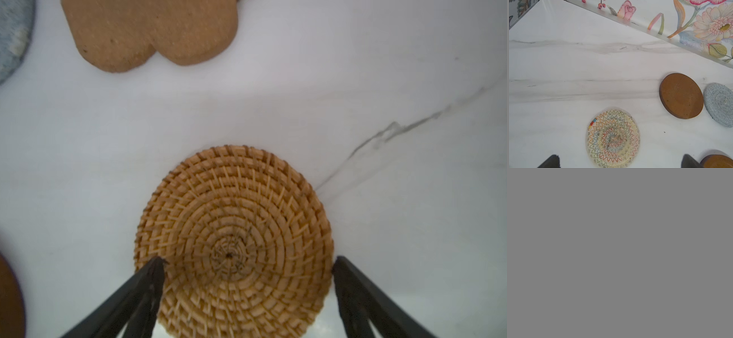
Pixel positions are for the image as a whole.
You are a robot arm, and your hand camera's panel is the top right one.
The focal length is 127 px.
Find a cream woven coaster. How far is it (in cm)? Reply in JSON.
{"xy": [613, 139], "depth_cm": 24.0}
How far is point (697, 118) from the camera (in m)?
0.292
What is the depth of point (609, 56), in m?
0.321
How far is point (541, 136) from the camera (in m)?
0.226
